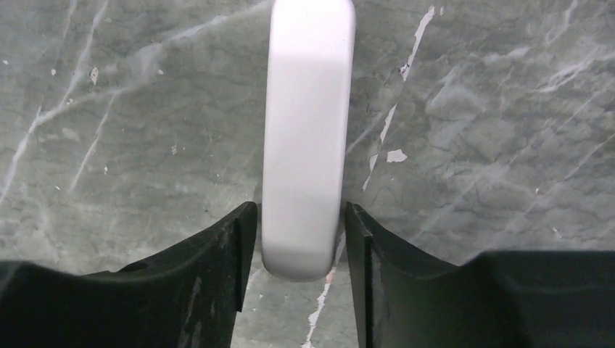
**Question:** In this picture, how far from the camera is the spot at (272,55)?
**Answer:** From the viewpoint of this photo, the spot at (272,55) is 10.2 centimeters away.

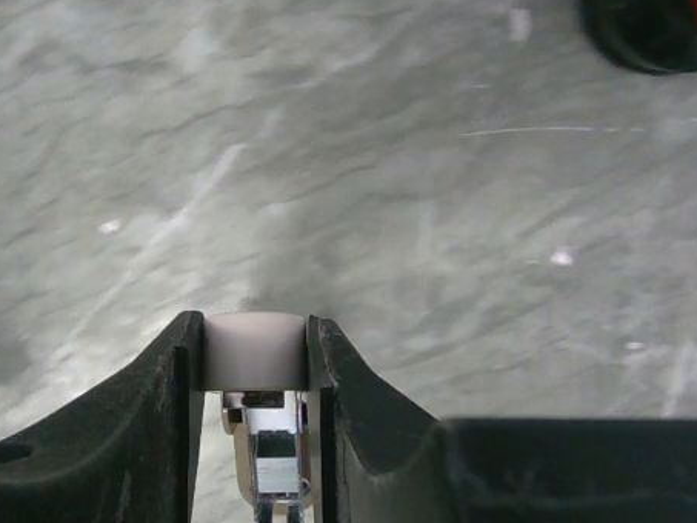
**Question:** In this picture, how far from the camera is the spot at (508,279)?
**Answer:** From the viewpoint of this photo, the spot at (508,279) is 20.4 centimeters away.

